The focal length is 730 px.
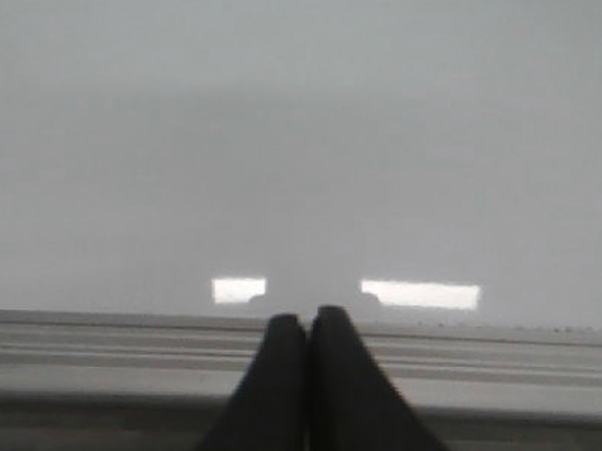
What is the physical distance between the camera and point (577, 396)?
0.164m

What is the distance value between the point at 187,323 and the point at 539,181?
3.84 inches

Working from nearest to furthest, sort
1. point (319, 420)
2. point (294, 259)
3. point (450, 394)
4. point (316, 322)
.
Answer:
point (319, 420), point (316, 322), point (450, 394), point (294, 259)

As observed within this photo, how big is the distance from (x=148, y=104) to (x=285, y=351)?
111 millimetres

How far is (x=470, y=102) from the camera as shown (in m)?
0.195

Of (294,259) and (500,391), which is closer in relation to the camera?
(500,391)

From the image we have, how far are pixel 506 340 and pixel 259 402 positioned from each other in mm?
95

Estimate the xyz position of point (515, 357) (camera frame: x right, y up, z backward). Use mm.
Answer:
(48, -29, -166)

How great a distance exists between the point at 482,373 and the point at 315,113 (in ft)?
0.254

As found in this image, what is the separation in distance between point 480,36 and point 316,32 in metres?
0.045

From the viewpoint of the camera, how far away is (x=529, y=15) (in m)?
0.198

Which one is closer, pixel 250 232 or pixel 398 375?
pixel 398 375

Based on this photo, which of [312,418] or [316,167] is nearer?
[312,418]

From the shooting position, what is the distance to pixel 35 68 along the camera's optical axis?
19.2 cm

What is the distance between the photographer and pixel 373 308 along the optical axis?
0.616ft

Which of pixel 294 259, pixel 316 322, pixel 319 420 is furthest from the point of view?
pixel 294 259

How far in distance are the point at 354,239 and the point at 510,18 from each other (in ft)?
0.246

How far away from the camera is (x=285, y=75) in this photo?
0.194 metres

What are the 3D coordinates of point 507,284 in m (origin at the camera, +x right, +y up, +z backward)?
(0.053, -0.015, -0.190)

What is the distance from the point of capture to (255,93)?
0.194 metres

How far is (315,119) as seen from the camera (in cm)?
19.3

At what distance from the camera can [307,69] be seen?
0.194 metres

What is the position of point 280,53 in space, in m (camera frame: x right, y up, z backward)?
(-0.005, 0.046, -0.194)
